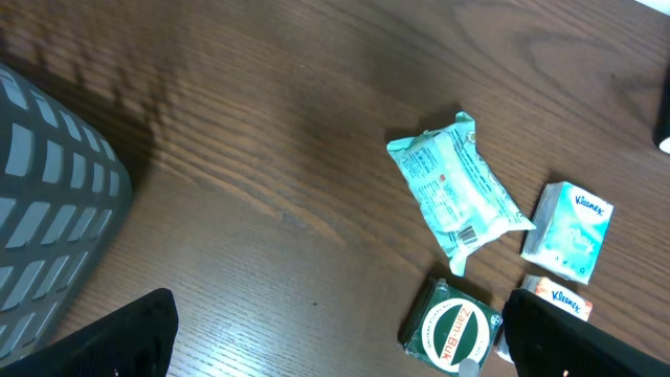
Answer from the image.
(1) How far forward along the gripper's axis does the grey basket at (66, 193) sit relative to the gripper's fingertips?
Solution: roughly 8.9 cm
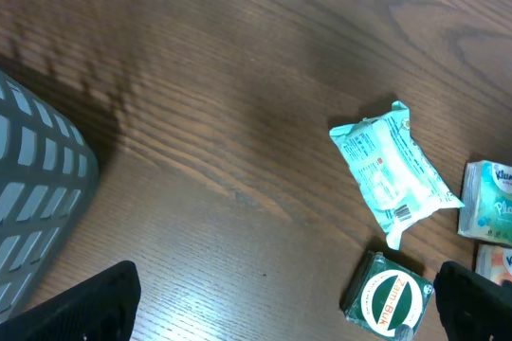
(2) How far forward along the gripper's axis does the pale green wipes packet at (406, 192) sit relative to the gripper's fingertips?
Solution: roughly 16.5 cm
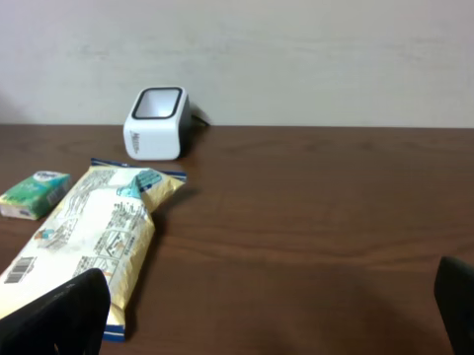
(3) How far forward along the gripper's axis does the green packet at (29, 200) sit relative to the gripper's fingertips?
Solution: roughly 25.8 cm
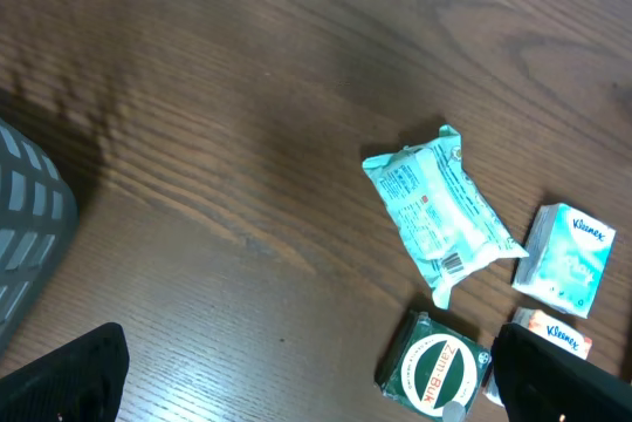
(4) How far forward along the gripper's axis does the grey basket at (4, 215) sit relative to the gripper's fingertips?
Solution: roughly 8.9 cm
